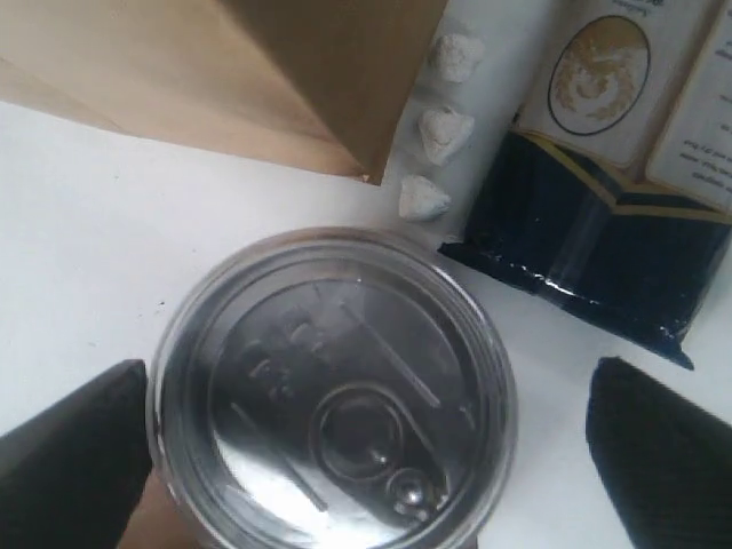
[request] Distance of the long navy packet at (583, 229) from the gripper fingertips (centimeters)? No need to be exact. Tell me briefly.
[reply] Close to 12cm.
